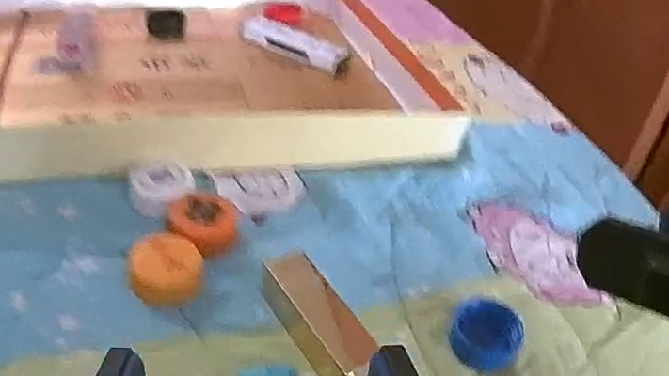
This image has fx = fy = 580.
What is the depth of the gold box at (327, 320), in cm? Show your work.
Actual size ≈ 2.4 cm
Edges: (294, 343), (347, 307)
Size in the image = sqrt((347 - 294)^2 + (343 - 307)^2) = 64 px
Distance from the camera = focal length * actual size / size in the image = 580 * 2.4 / 64 = 21.8 cm
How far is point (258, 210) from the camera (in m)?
0.273
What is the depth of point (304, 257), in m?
0.228
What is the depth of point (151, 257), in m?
0.227
